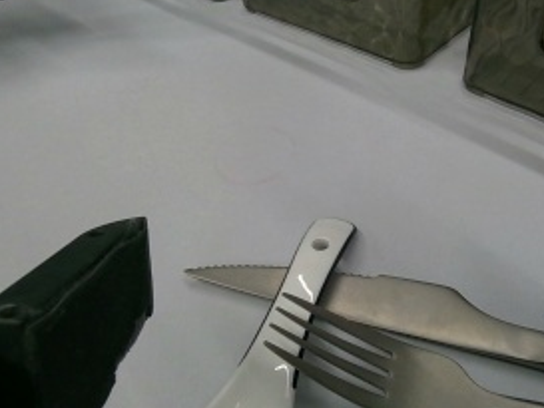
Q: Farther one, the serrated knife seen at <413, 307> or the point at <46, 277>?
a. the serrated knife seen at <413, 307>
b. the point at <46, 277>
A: a.
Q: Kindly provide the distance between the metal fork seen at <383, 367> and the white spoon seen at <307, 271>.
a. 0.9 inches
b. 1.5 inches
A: b.
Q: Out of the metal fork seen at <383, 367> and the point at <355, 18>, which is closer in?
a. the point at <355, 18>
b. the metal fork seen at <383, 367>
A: b.
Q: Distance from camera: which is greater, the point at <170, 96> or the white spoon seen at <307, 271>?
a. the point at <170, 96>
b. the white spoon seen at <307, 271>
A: a.
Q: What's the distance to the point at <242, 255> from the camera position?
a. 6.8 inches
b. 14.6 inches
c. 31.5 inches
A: a.
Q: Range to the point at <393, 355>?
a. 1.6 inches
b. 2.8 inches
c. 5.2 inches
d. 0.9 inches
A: c.
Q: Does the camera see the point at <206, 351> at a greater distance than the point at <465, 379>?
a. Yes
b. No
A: a.
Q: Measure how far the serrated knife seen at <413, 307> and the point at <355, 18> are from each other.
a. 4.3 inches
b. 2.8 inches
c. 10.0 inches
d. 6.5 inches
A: d.
